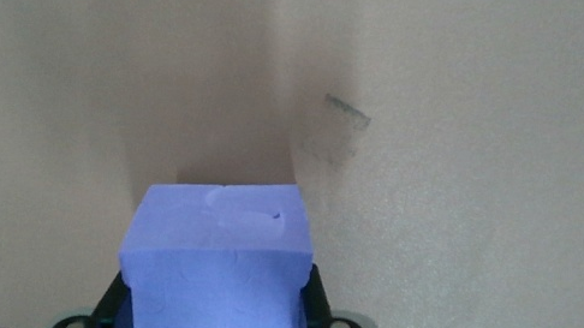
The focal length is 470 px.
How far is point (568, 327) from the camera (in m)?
0.187
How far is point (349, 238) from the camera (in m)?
0.191
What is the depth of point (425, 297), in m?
0.192
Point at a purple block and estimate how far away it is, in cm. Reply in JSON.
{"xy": [216, 256], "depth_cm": 13.2}
